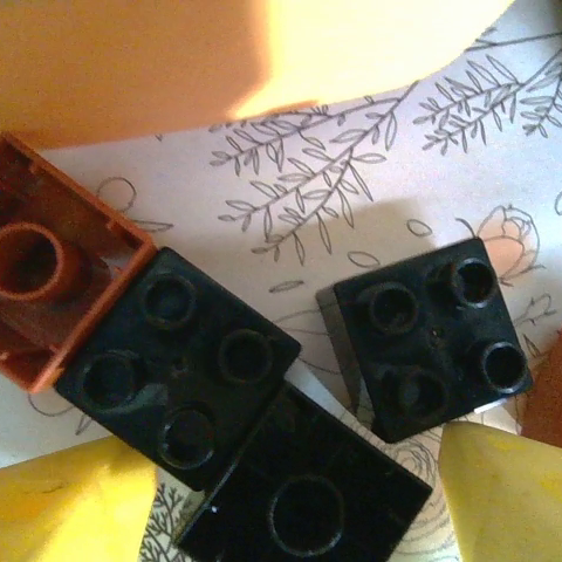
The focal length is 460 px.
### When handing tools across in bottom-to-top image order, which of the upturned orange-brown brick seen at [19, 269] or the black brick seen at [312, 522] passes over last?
the upturned orange-brown brick

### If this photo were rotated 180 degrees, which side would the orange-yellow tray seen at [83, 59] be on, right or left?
right

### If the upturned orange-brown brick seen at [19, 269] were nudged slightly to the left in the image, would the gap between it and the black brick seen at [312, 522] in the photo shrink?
no

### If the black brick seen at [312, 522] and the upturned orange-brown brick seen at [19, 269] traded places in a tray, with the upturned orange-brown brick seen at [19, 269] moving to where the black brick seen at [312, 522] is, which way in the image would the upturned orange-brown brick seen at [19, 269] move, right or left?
right

